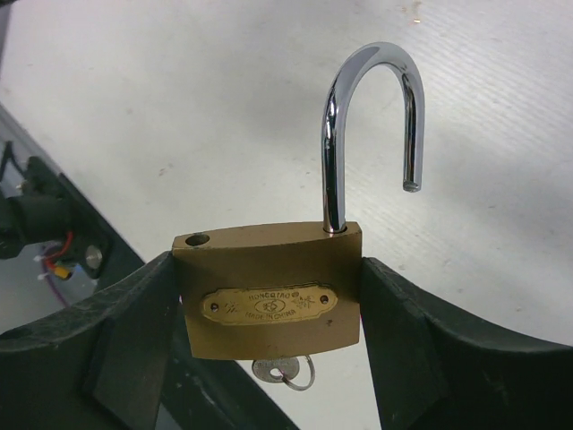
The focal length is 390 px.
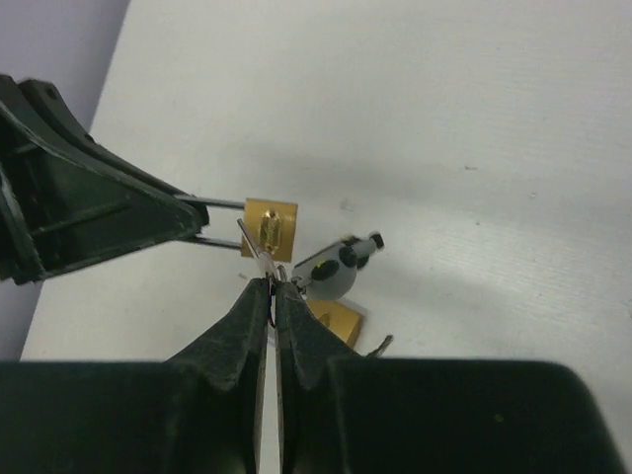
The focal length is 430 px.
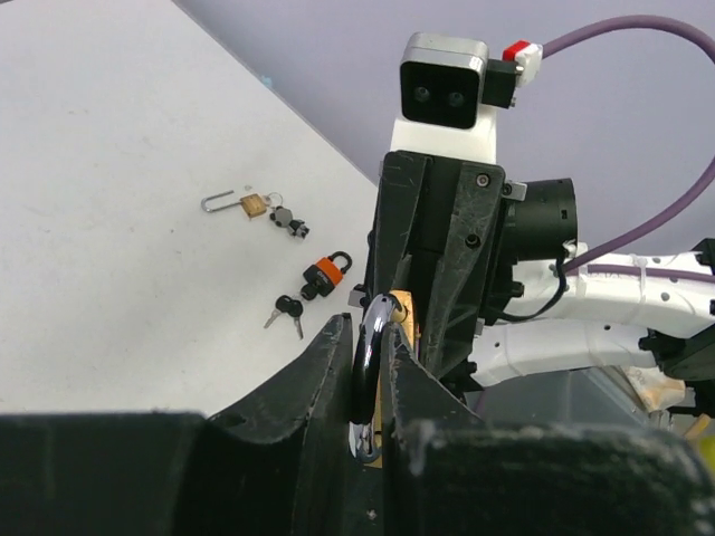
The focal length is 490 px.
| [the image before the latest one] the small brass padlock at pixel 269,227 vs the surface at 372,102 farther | surface at 372,102 |
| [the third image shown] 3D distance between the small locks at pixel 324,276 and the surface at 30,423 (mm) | 639 |
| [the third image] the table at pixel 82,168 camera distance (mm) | 608 |
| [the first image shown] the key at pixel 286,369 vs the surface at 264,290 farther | key at pixel 286,369 |
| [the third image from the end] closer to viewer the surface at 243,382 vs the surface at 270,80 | surface at 270,80 |
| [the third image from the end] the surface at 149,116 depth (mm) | 422 |
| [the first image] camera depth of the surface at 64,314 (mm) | 86 |
